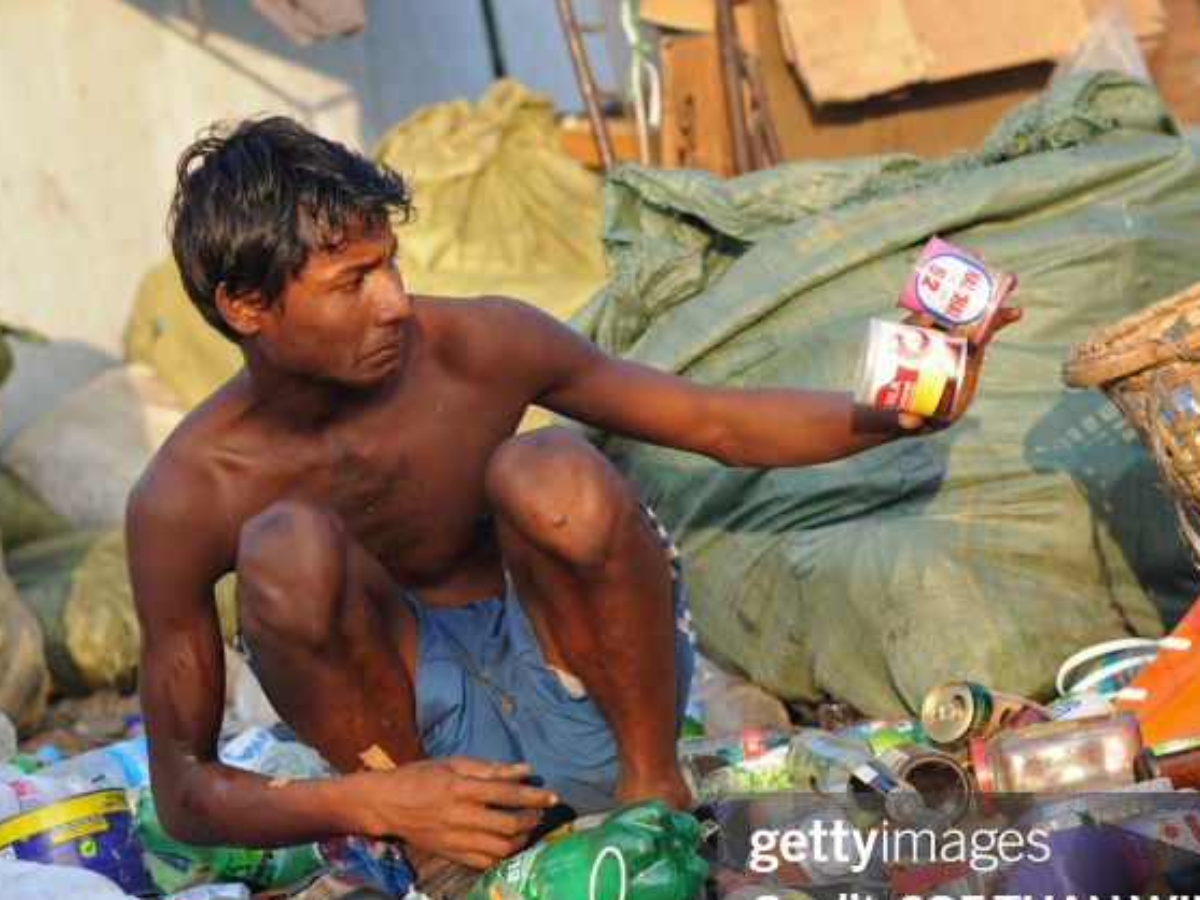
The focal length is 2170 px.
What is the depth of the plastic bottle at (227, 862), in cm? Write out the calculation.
Edges: (133, 802), (322, 866)
Actual size ≈ 31.3 cm
Size in the image = √((322 − 133)² + (866 − 802)²) = 200 px
Distance from the camera = focal length × actual size ÷ size in the image = 2170 × 31.3 ÷ 200 = 339.6 cm
